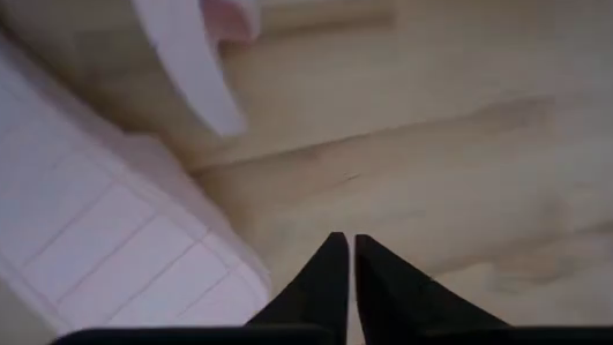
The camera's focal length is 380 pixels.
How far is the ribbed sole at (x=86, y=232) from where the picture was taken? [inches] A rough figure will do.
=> 8
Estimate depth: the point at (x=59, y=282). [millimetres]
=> 202
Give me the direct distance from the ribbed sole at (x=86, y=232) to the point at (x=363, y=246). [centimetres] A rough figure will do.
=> 17
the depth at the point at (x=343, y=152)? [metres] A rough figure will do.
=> 0.28
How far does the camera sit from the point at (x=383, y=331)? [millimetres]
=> 72
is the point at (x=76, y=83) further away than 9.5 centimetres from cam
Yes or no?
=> yes
